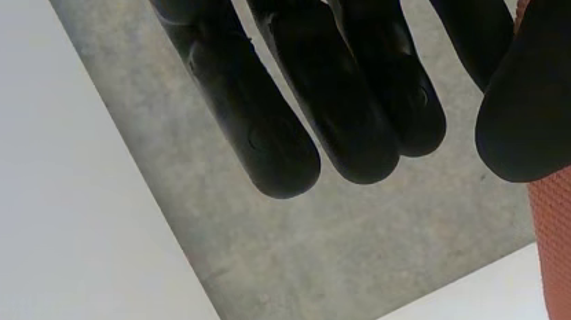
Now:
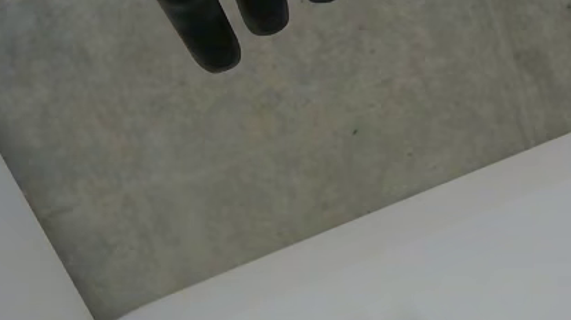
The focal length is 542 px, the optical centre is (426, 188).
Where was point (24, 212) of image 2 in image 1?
[189, 276]
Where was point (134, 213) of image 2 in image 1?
[281, 271]
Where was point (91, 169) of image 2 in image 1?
[243, 233]
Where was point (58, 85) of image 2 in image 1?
[212, 158]
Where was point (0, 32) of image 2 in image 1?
[165, 116]
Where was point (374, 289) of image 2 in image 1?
out of view
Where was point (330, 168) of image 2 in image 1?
[461, 214]
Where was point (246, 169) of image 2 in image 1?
[382, 222]
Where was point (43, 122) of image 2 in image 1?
[201, 193]
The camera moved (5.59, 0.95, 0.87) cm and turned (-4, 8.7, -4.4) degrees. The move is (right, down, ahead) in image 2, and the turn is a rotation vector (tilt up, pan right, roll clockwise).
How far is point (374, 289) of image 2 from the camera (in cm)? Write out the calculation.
Match in image 1: out of view, so can't triangulate
Depth ≈ 42.9 cm
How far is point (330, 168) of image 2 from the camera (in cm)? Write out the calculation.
Match in image 1: (461, 214)
Lens distortion: small
With the camera's turn undone = (461, 214) rotated by (4, -8.7, 4.4) degrees = (378, 176)
Shift in x = 378 − 330 = 48 px
Pixels from centre = 378 − 426 = -48 px
Depth = (focal length × move right − pixels from centre × move ahead) / shift = (542 × 5.59 − (-48) × 0.87) / 48 = (3029.78 − (-41.76)) / 48 = 3071.54 / 48 = 64.0 cm
